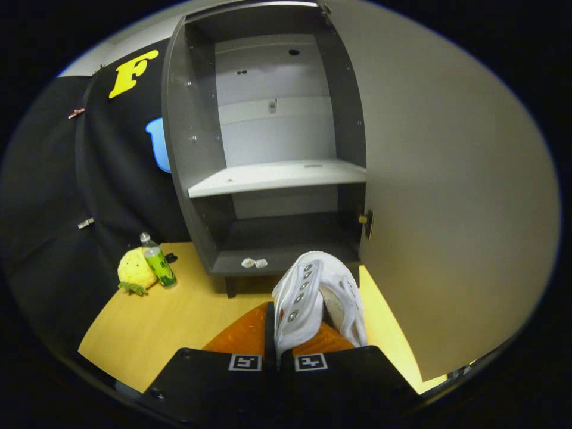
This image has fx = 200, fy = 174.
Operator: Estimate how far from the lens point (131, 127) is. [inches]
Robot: 20.8 inches
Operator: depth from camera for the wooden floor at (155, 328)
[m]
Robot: 0.321 metres
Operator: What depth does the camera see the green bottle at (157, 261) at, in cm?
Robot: 42.9 centimetres
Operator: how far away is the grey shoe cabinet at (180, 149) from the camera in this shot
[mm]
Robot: 292 millimetres
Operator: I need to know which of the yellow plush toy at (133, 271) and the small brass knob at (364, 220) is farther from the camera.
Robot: the yellow plush toy
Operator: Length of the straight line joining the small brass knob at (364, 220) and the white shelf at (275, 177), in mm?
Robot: 185 millimetres
